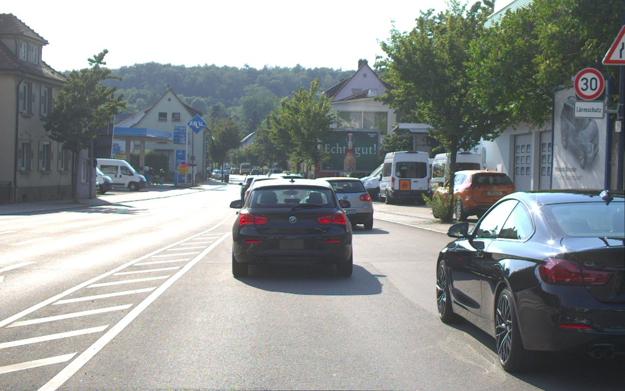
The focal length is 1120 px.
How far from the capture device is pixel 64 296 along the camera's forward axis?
14164 mm

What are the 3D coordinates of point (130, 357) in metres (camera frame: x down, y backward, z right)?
(1.40, -9.47, -1.53)

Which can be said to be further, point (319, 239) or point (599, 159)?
point (599, 159)

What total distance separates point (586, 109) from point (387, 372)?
44.0 ft

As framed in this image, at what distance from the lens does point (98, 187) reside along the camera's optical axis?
223ft

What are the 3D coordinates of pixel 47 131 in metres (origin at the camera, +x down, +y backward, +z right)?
(-3.10, -58.38, -13.75)

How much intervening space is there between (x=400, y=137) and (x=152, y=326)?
6140 centimetres

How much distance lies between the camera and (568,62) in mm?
23553

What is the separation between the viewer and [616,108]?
20823 millimetres

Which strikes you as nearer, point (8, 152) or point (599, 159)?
point (599, 159)

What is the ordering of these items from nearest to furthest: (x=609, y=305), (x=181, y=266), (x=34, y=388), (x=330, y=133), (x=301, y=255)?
(x=609, y=305) < (x=34, y=388) < (x=301, y=255) < (x=181, y=266) < (x=330, y=133)

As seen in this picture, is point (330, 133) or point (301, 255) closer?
point (301, 255)

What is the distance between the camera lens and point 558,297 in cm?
741

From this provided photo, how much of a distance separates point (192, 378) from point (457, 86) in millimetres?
25853

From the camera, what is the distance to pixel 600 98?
20906 millimetres

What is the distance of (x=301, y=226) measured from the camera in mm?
15244

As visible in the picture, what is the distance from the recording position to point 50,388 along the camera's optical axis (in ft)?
26.7

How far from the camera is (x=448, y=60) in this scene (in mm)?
32948

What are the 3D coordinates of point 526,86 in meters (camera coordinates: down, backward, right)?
(-2.39, -25.59, 4.95)

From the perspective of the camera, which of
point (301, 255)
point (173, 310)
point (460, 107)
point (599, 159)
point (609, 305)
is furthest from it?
point (460, 107)

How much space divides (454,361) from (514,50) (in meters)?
17.2

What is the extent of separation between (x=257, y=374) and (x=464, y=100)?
27.1 m

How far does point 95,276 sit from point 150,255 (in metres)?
4.32
